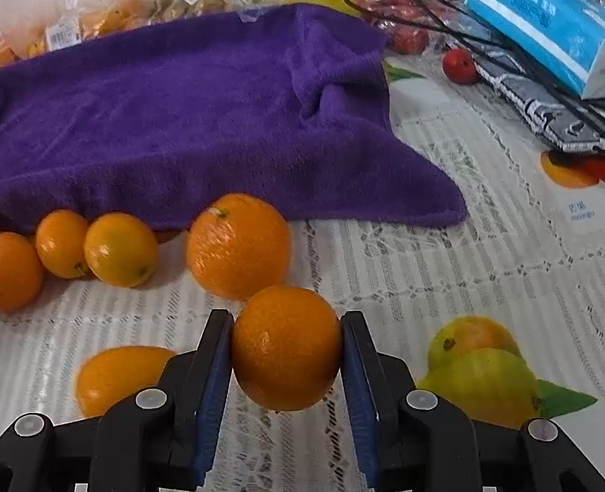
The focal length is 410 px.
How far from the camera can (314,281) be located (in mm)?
174

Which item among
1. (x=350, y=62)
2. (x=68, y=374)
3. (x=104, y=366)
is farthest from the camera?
(x=350, y=62)

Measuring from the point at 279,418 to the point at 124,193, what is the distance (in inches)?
4.94

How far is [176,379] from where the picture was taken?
84mm

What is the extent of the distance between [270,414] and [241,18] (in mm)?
291

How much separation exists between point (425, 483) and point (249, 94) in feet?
0.861

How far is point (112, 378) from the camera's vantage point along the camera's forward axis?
121 mm

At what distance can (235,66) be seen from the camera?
30.1cm

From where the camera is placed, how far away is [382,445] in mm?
70

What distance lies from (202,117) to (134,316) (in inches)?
5.70

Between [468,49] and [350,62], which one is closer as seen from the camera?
[350,62]

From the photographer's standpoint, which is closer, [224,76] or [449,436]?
[449,436]

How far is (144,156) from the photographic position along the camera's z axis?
17.6 cm

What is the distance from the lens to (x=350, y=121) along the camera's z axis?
6.92 inches

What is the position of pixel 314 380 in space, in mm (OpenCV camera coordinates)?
(3, 34, 100)

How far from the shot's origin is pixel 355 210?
7.57 inches

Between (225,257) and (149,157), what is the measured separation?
68mm

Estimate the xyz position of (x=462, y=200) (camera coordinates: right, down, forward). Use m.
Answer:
(0.081, -0.022, 0.193)

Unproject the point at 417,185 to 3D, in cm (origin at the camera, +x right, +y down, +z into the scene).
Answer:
(5.4, -2.8, 18.6)

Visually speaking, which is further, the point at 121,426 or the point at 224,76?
the point at 224,76

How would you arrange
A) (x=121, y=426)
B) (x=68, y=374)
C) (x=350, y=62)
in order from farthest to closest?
1. (x=350, y=62)
2. (x=68, y=374)
3. (x=121, y=426)

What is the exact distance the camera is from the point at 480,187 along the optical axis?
0.203 metres

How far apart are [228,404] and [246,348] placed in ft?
0.177
